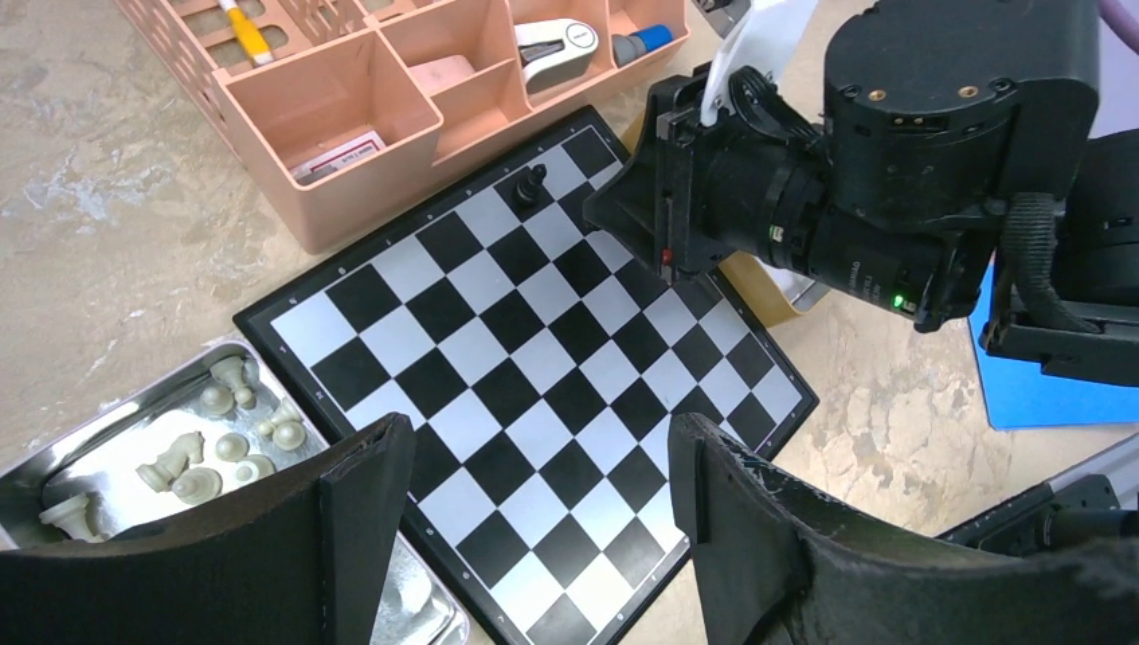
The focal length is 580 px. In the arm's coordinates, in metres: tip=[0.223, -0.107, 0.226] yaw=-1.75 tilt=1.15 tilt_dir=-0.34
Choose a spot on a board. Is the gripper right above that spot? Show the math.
Board: at (484, 323)
Spot straight below the gripper: (440, 467)
Gap right in the image ≈ 0.020 m
Gap up in the image ≈ 0.087 m
Image right, in the arm's axes = (cos(yaw), sin(yaw)) = (cos(-1.75), sin(-1.75)) = (-0.178, -0.984)
Image up, in the arm's axes = (-sin(yaw), cos(yaw)) = (0.984, -0.178)
Move = gap right × image right + gap up × image up = 0.020 × (-0.178, -0.984) + 0.087 × (0.984, -0.178) = (0.082, -0.035) m
Target = tip + move = (0.223, -0.107) + (0.082, -0.035) = (0.305, -0.142) m
Distance to move = √(0.082² + (-0.035)²) = 0.089 m
Lined up (within 0.02 m)? 0.089 ≥ 0.02, so no
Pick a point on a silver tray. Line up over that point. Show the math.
Silver tray: at (89, 462)
Spot straight below the gripper: (440, 467)
Gap right in the image ≈ -0.168 m
Gap up in the image ≈ -0.003 m
Image right, in the arm's axes = (cos(yaw), sin(yaw)) = (cos(-1.75), sin(-1.75)) = (-0.178, -0.984)
Image up, in the arm's axes = (-sin(yaw), cos(yaw)) = (0.984, -0.178)
Move = gap right × image right + gap up × image up = -0.168 × (-0.178, -0.984) + (-0.003) × (0.984, -0.178) = (0.027, 0.166) m
Target = tip + move = (0.223, -0.107) + (0.027, 0.166) = (0.250, 0.059) m
Distance to move = √(0.027² + 0.166²) = 0.168 m
Already lined up (within 0.02 m)? 0.168 ≥ 0.02, so no
